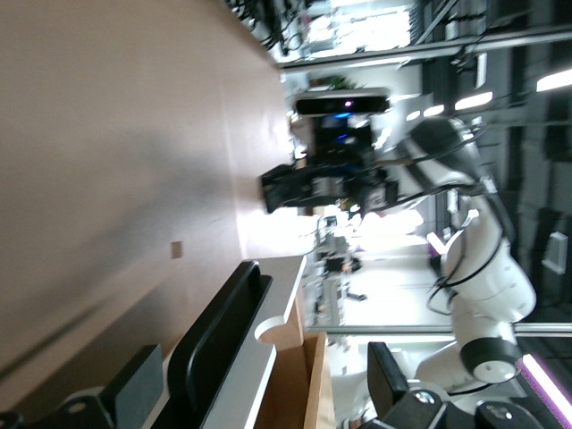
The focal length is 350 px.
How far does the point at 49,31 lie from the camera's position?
30.4cm

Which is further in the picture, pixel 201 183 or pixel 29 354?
pixel 201 183

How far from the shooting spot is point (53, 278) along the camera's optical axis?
29.2 centimetres

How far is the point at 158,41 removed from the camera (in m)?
0.481

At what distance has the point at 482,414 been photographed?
3.78 inches

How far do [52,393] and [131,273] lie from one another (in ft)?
0.454

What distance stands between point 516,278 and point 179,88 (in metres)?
0.681

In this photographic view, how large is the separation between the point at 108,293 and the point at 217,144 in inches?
15.57

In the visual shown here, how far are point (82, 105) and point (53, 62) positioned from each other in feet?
0.140

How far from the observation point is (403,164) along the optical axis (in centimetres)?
48.2

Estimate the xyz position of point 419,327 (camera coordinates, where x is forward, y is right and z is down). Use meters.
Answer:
(1.488, 0.565, 0.471)

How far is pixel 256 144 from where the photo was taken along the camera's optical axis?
3.168 feet

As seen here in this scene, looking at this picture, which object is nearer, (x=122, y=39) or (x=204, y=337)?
(x=204, y=337)

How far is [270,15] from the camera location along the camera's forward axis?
111.7 cm

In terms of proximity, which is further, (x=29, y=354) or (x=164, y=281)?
(x=164, y=281)

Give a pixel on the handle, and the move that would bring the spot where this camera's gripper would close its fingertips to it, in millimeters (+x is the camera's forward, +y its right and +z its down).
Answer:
(220, 335), offset (74, -37, 19)

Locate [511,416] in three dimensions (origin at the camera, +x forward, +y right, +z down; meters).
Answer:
(0.092, 0.060, 0.053)

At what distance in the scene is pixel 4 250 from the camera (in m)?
0.254
